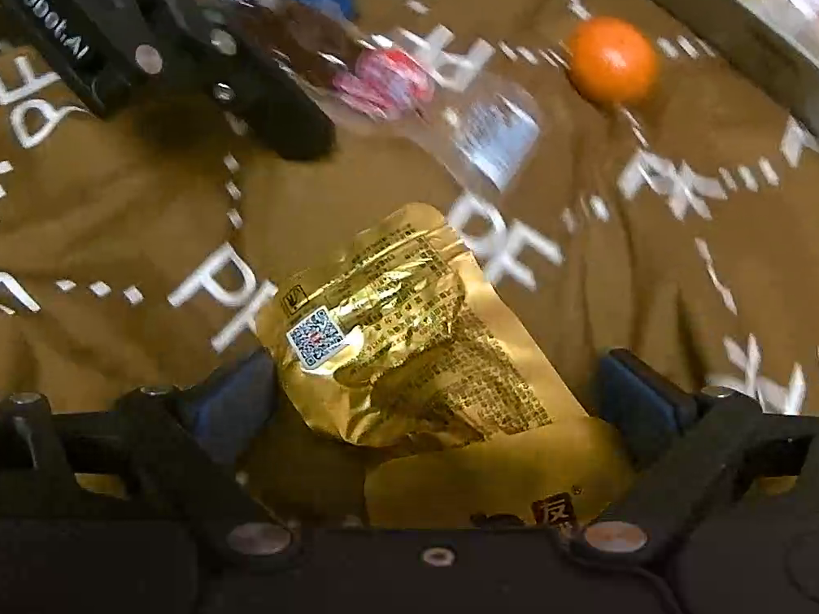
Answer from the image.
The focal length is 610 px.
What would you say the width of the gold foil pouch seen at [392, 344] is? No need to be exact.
Around 47 mm
